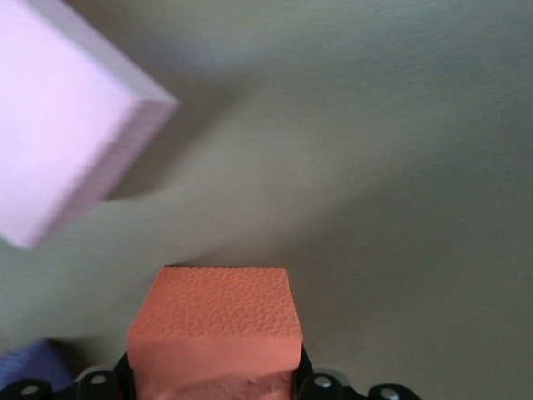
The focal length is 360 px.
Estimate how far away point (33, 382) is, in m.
0.11
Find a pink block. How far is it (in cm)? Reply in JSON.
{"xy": [51, 114], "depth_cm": 9.5}
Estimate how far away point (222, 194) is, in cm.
16.2
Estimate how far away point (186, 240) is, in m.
0.17
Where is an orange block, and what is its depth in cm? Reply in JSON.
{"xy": [215, 335], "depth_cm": 12.1}
